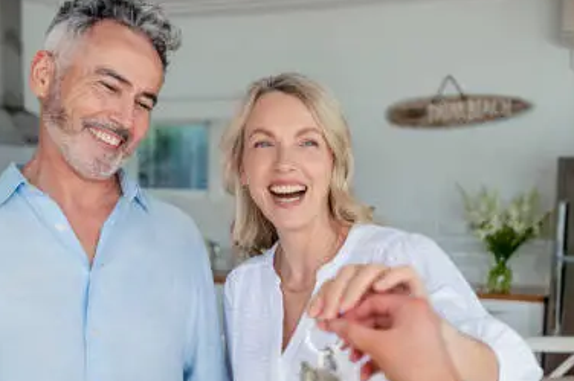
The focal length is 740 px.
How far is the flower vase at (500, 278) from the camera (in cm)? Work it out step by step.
Endpoints: (499, 258), (499, 294)
Physical size ≈ 21.2 cm
Apparent size = 294 - 258 = 36 px
Distance from the camera = focal length × physical size / apparent size = 740 × 21.2 / 36 = 435.8 cm
